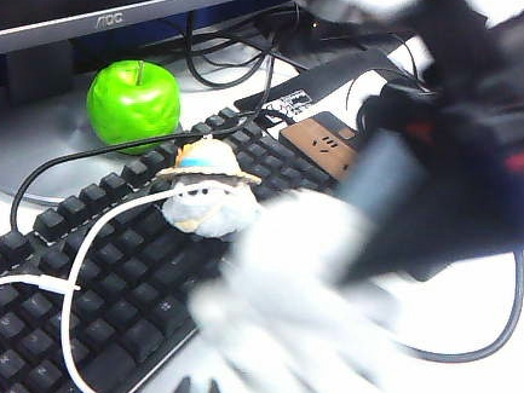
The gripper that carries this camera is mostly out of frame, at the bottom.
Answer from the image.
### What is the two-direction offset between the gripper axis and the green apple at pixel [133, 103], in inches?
left: 3.7; down: 3.7

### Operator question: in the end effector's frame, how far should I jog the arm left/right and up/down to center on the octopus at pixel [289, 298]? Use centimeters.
right: 2.2; down: 5.8

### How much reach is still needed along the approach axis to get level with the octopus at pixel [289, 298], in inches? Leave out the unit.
3.4

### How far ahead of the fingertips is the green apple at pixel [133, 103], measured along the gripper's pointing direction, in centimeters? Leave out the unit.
35.9

